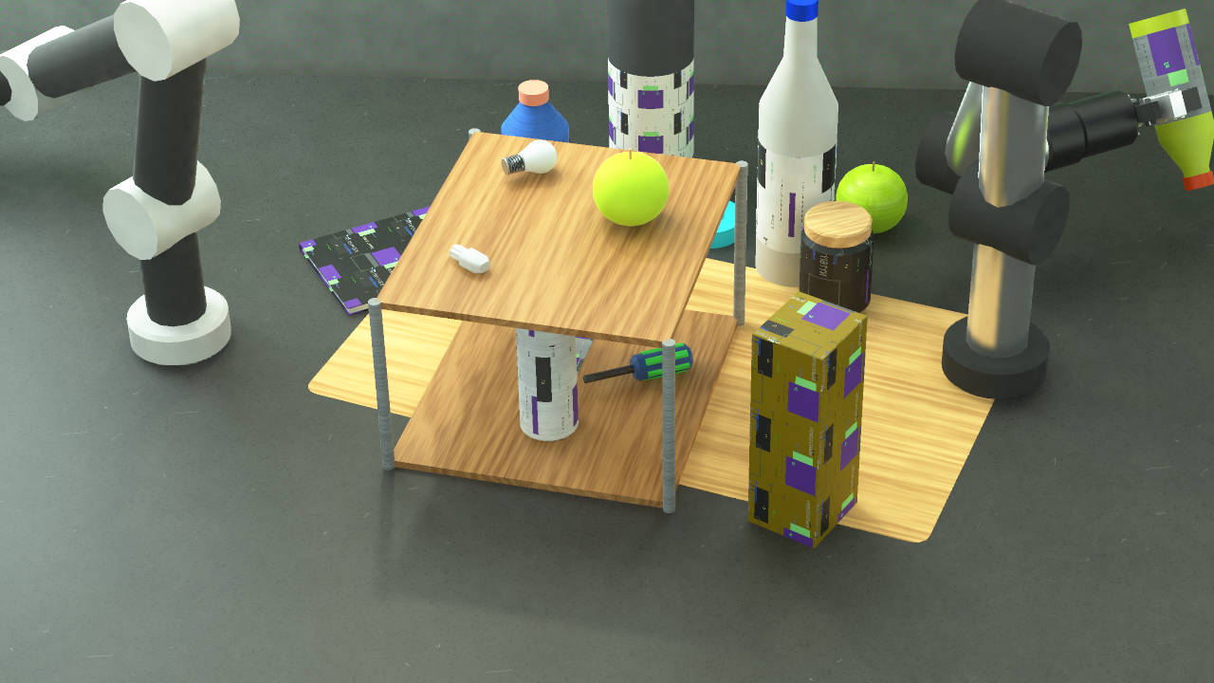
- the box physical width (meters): 0.10
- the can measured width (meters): 0.05
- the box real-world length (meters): 0.22
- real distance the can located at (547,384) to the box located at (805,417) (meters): 0.26
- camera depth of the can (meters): 2.18
